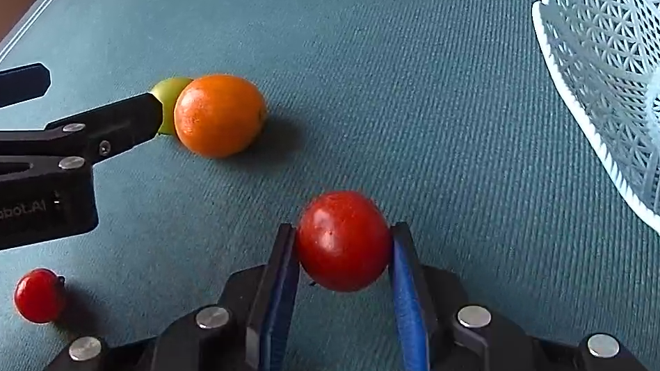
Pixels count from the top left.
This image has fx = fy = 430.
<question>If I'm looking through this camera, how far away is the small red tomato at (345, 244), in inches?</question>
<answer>4.2 inches.</answer>
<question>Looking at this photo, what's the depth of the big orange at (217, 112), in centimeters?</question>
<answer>17.0 centimeters.</answer>
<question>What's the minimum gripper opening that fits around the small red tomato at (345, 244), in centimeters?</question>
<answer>2.5 centimeters.</answer>
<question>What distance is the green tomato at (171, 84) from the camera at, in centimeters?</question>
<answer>19.7 centimeters.</answer>
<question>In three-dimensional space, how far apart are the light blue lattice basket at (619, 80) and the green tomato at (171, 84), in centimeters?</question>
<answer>20.4 centimeters.</answer>
